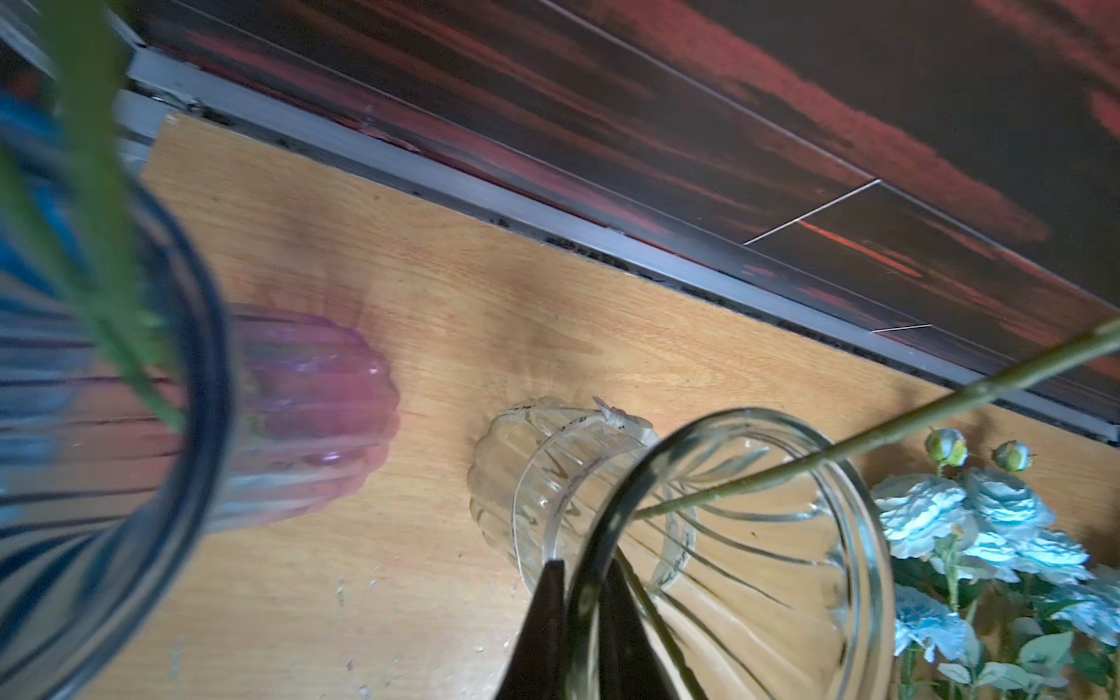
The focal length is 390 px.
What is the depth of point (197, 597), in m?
0.227
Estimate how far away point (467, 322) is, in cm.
29.1
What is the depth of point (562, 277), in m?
0.317
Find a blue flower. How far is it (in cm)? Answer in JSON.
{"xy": [927, 625], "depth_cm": 33.6}
